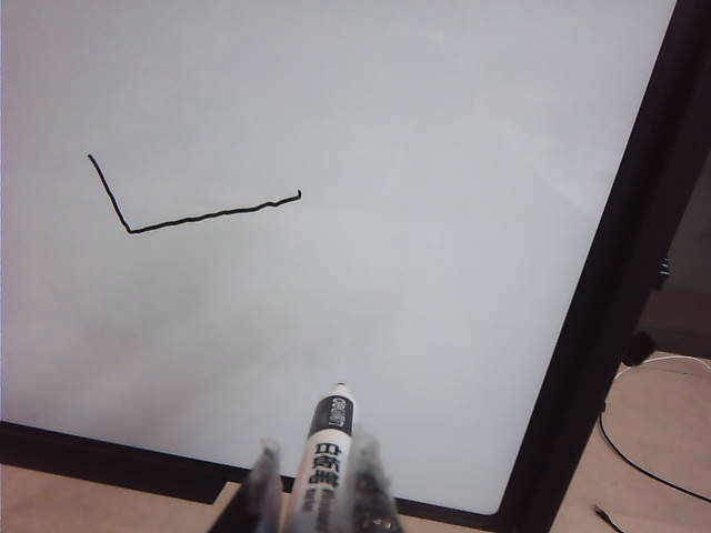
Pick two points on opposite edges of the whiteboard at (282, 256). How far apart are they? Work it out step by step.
Actual size ≈ 37.5 cm
Endpoints: (9, 256), (586, 256)
Apparent size = 586 − 9 = 577 px
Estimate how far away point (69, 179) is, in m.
0.318
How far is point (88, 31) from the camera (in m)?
0.283
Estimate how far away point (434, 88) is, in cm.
27.4
